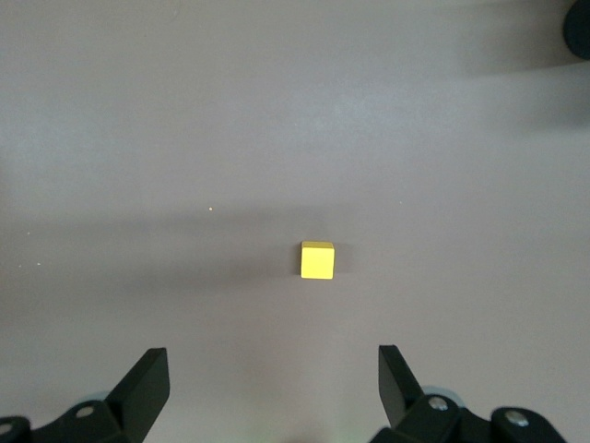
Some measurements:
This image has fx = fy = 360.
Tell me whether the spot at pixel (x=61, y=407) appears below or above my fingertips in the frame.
The spot at pixel (x=61, y=407) appears below the fingertips in the frame.
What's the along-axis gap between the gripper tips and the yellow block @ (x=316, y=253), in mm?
380 mm.
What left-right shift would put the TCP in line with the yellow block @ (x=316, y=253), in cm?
Roughly 4.4 cm to the right.
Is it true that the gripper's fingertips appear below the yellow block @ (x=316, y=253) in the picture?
Yes.
